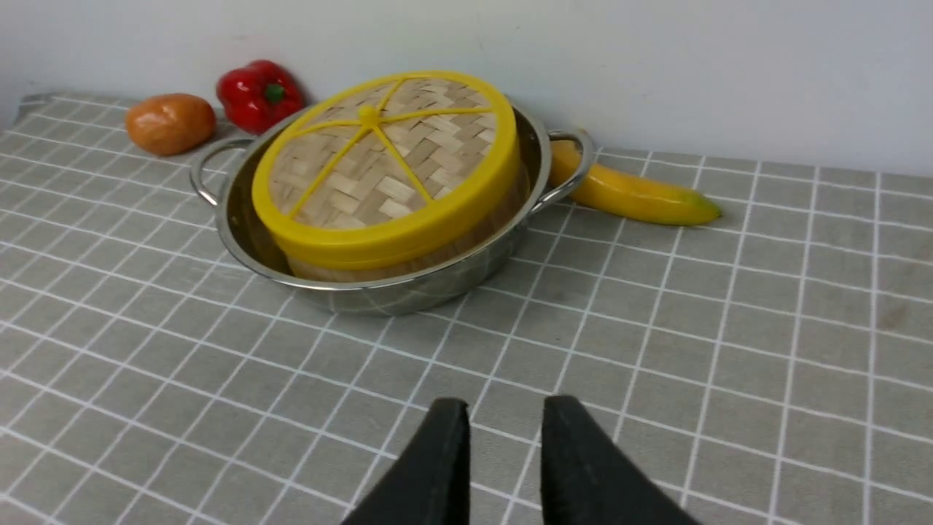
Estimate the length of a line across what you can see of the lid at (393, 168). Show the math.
Physical size ~ 21.4 cm
Endpoints: (264, 223), (513, 119)
Size in the image = sqrt((513 - 264)**2 + (223 - 119)**2) = 270 px
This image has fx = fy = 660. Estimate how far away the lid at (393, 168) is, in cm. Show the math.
Depth = focal length * physical size / size in the image = 660 * 21.4 / 270 = 52.3 cm
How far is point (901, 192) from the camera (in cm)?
54.2
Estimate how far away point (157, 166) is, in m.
0.750
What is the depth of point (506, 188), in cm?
50.3
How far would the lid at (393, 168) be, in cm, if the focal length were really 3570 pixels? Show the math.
Depth = focal length * physical size / size in the image = 3570 * 21.4 / 270 = 283.0 cm
